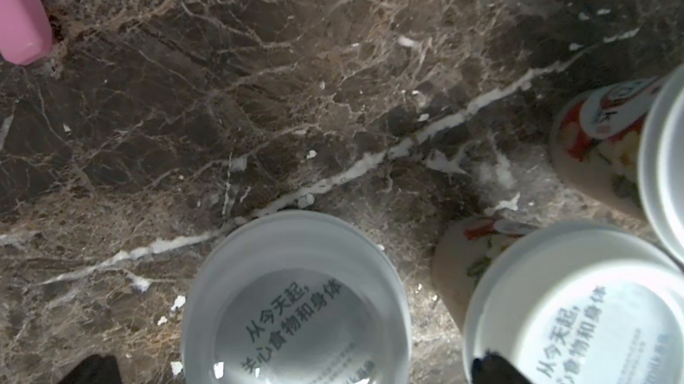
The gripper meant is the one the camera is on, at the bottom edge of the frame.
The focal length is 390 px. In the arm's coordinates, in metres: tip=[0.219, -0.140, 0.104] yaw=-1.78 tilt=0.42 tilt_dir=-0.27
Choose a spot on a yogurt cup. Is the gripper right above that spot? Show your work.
Yogurt cup: pixel (295, 338)
Where the gripper would land: (293, 330)
Error right in the picture: about 0.000 m
Error up in the picture: about -0.002 m
Picture right, in the arm's axes = (cos(yaw), sin(yaw)) = (cos(-1.78), sin(-1.78)) = (-0.208, -0.978)
Picture up, in the arm's axes = (-sin(yaw), cos(yaw)) = (0.978, -0.208)
Move = error right * picture right + error up * picture up = 0.000 * (-0.208, -0.978) + (-0.002) * (0.978, -0.208) = (-0.002, 0.000) m
Target = tip + move = (0.219, -0.140) + (-0.002, 0.000) = (0.217, -0.140) m
Distance to move = sqrt((-0.002)^2 + 0.000^2) = 0.002 m
Lined up (within 0.02 m)? 0.002 < 0.02, so yes
